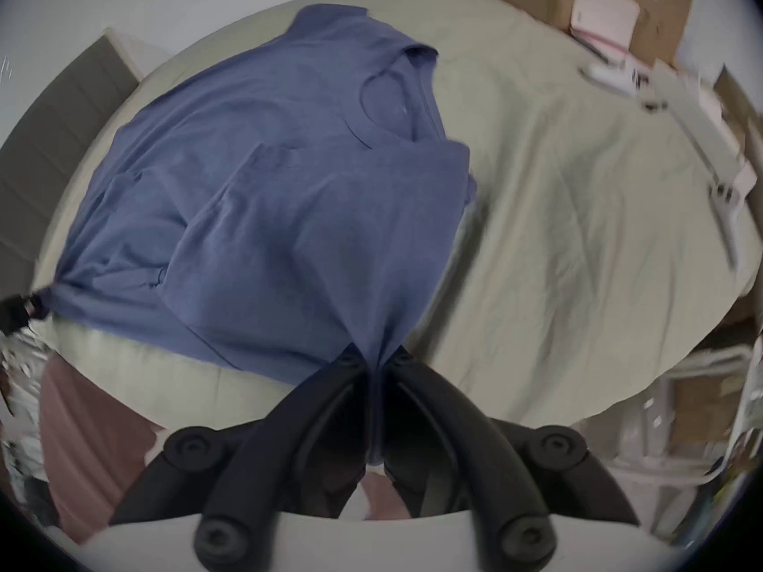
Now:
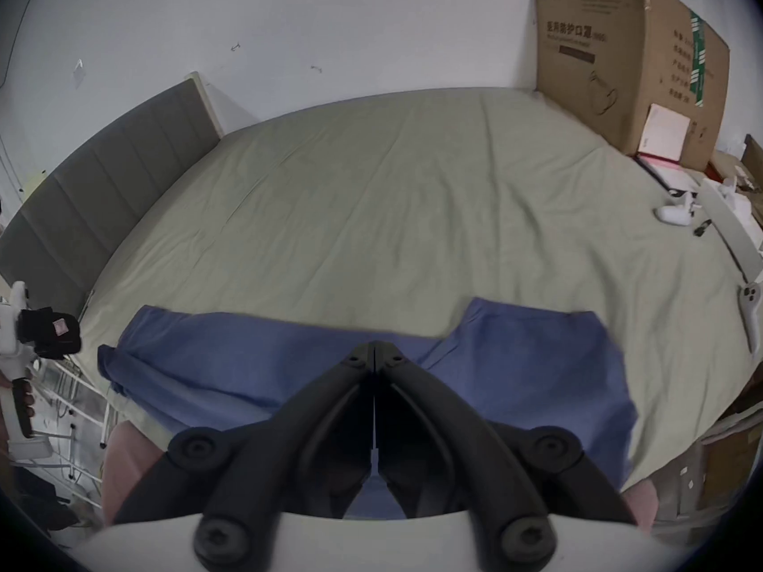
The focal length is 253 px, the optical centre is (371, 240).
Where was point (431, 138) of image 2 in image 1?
hidden
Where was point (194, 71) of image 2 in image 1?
[107, 27]
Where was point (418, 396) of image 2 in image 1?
on the gripper
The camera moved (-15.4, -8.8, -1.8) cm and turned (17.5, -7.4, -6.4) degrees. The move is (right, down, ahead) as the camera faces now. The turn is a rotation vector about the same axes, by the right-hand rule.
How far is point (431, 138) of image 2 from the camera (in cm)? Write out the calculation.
Match in image 1: hidden, so can't triangulate
Depth ~ 52.9 cm
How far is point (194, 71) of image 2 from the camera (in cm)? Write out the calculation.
Match in image 1: (107, 27)
Lens distortion: too large to triangulate
Depth ~ 84.2 cm
